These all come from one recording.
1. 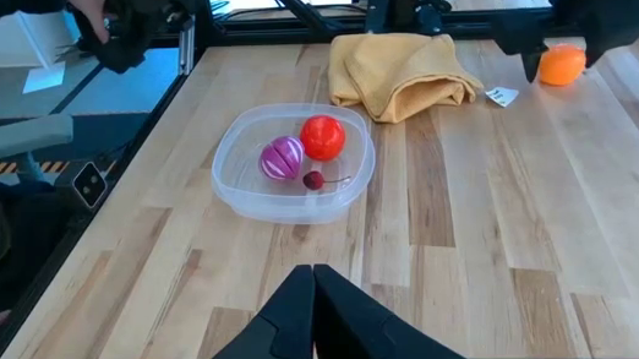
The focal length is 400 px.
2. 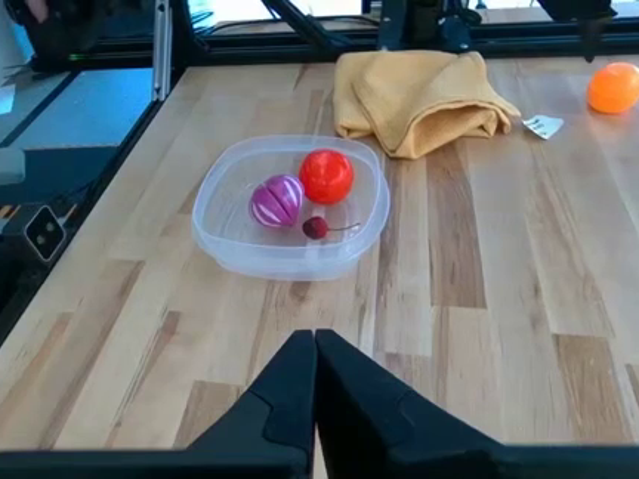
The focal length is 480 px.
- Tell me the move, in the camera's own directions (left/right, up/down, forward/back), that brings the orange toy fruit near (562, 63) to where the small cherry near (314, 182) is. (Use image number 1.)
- 35.4 cm to the left; 17.4 cm down; 10.0 cm back
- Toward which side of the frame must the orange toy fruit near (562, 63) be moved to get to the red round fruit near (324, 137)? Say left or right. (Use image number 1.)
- left
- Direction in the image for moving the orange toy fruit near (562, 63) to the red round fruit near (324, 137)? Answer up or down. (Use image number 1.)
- down
